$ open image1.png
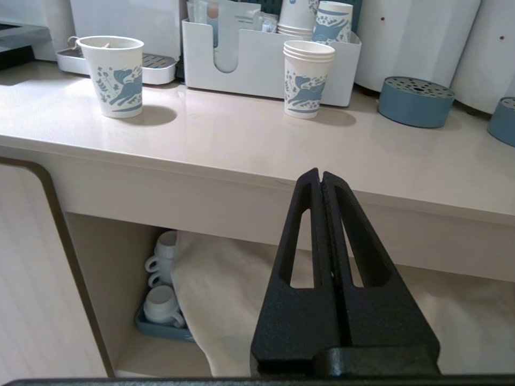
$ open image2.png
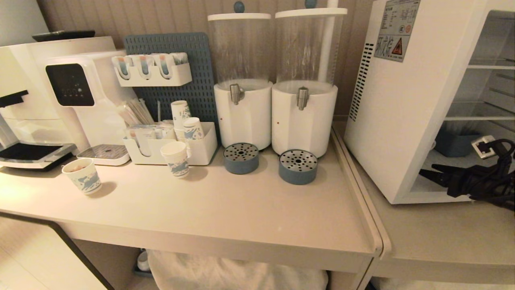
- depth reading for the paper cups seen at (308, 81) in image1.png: 50.3 cm
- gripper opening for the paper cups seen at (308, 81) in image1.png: 6.3 cm
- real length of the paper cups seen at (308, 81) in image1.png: 11.3 cm
